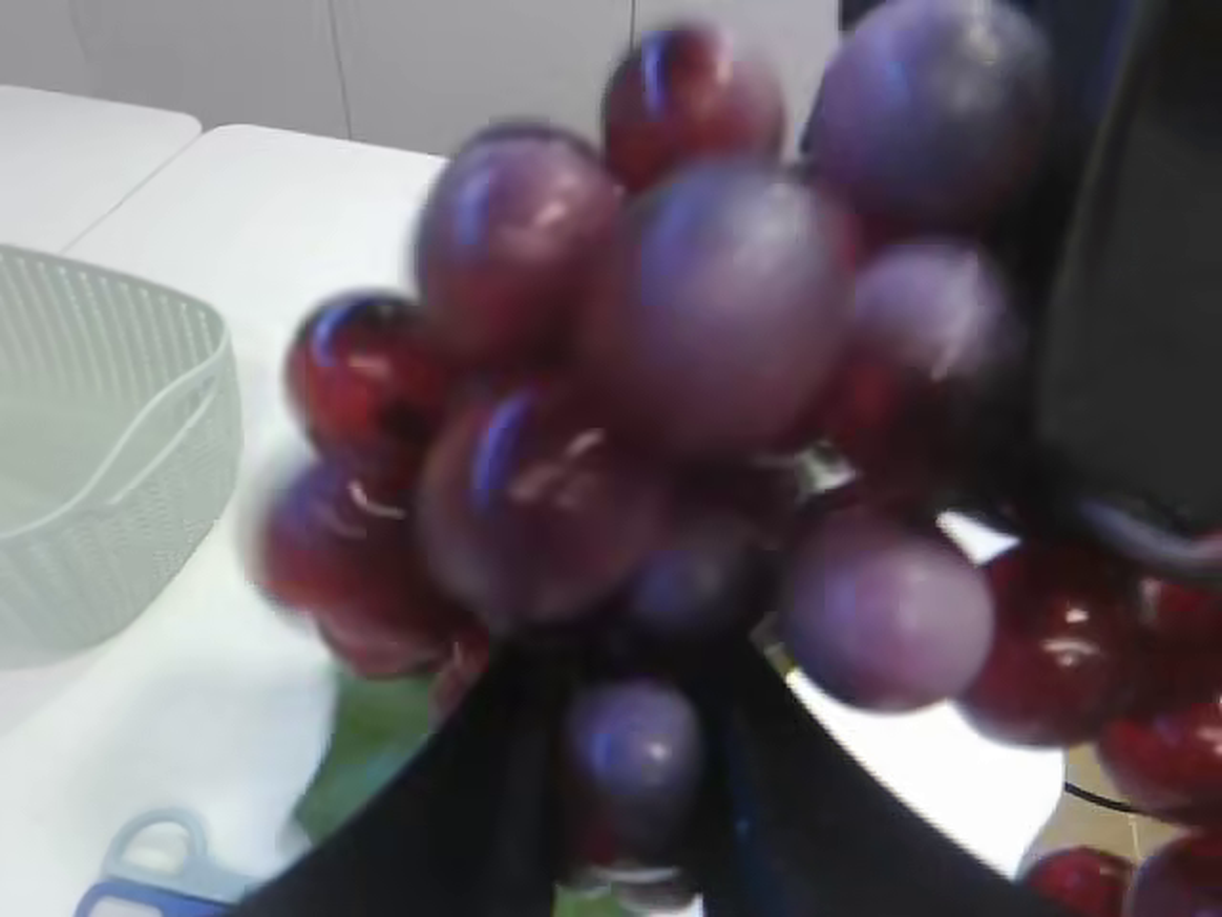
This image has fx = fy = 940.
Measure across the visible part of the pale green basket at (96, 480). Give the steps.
True size ≈ 16.3 cm
Opposite edges: (121, 274), (121, 631)
Size in the image = 631 - 274 = 357 px
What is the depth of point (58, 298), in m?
0.457
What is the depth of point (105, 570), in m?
0.369
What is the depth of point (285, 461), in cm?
48.4
